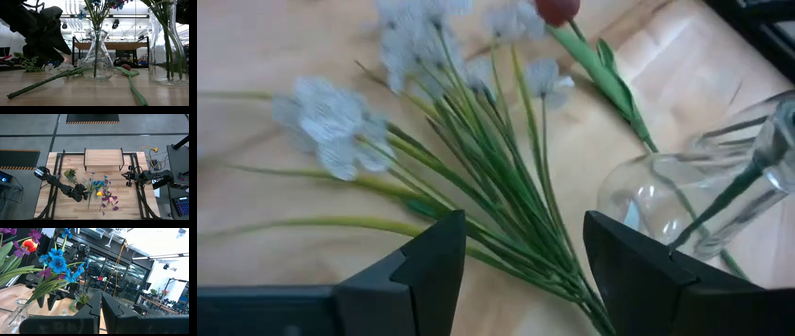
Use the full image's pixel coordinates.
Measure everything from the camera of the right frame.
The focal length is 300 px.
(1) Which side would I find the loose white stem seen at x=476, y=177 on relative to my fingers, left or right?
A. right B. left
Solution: B. left
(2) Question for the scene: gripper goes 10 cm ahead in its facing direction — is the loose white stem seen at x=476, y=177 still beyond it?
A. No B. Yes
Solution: A. No
